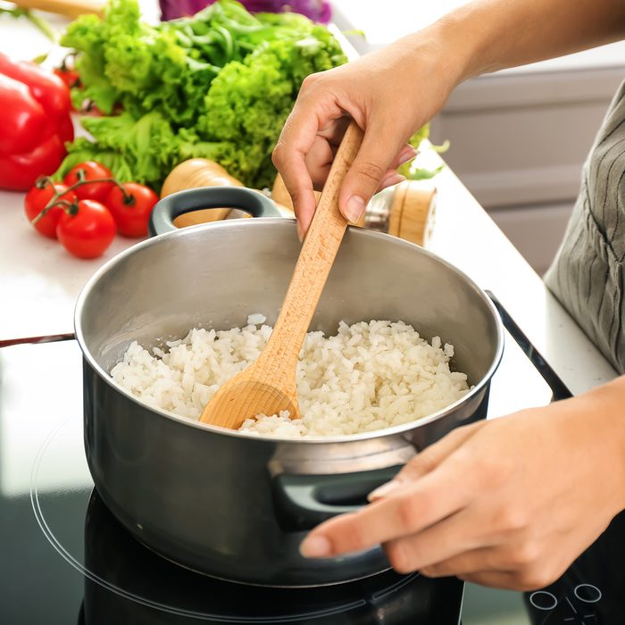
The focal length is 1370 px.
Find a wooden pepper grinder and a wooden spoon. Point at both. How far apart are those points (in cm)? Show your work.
Wooden pepper grinder: at (391, 210), depth ≈ 94.8 cm
Wooden spoon: at (294, 312), depth ≈ 73.4 cm
Difference in the image plane ≈ 9.6 cm
Depth difference = 94.8 - 73.4 = 21.4 cm
Straight-line distance = sqrt(difference in the image plane^2 + depth difference^2) = sqrt(9.6^2 + 21.4^2) = 23.5 cm
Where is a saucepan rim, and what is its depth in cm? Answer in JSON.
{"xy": [285, 438], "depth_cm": 60.3}
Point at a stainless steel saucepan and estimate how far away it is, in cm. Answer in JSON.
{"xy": [239, 470], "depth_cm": 61.7}
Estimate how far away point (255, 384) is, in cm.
72.4
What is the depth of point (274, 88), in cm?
101.2
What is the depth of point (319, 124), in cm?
78.8
